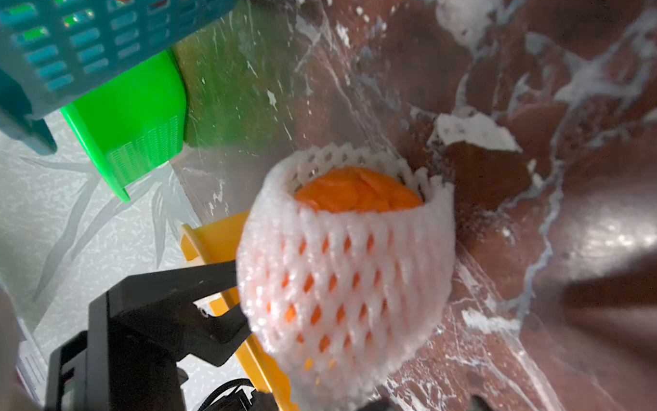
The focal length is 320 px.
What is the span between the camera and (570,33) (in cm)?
6.3

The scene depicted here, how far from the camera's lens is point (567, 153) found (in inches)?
2.81

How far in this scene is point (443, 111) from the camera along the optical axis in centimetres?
9.7

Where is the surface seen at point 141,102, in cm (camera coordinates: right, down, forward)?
(-16.7, -8.6, 32.5)

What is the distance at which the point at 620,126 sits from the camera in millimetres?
61

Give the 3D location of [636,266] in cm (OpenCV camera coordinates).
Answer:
(7.2, 1.3, 6.7)

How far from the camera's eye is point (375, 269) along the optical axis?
9.2 centimetres

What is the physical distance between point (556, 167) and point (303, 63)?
4.53 inches

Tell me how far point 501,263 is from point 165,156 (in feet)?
1.457

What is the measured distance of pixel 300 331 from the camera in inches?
3.67

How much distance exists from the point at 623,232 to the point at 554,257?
0.019 m

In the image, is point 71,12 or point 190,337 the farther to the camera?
point 190,337

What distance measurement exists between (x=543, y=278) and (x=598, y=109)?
47 mm

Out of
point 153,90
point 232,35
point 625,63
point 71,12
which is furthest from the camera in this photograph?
point 153,90

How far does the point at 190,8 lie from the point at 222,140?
174 millimetres

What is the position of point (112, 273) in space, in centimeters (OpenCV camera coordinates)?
(-43.0, 13.1, 71.2)

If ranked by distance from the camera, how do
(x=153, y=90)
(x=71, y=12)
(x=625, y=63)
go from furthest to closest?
(x=153, y=90) → (x=71, y=12) → (x=625, y=63)

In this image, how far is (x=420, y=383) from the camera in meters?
0.179

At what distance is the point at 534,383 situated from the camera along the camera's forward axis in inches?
4.15

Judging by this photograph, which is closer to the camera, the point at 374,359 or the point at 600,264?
the point at 600,264

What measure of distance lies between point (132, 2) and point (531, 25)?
127mm

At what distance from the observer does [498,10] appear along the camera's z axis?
7.4 centimetres

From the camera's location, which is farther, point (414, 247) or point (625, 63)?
point (414, 247)
